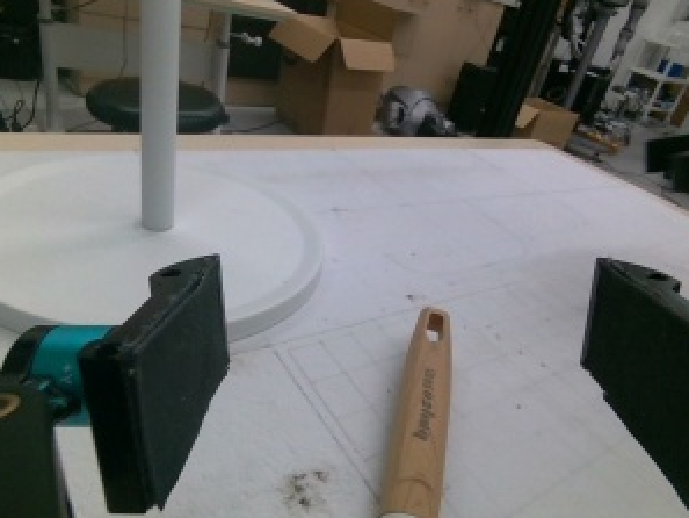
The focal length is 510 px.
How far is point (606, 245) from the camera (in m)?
0.479
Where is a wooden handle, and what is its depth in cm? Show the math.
Pixel: (416, 451)
Opposite edges: (394, 422), (447, 429)
Size in pixels = √((447 - 394)² + (429 - 422)²) = 53 px
Real size ≈ 2.2 cm
Depth = focal length × real size / size in pixels = 510 × 2.2 / 53 = 21.2 cm
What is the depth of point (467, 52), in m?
3.290
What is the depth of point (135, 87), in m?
1.240
